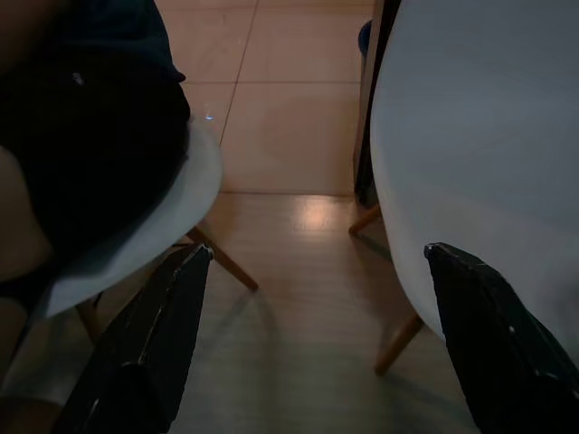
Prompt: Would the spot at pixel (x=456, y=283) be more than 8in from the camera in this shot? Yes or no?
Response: no

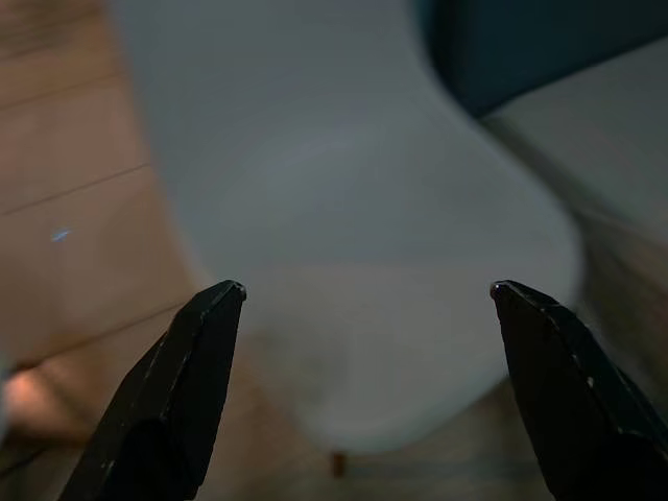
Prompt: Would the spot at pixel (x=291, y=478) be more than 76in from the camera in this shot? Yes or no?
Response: no

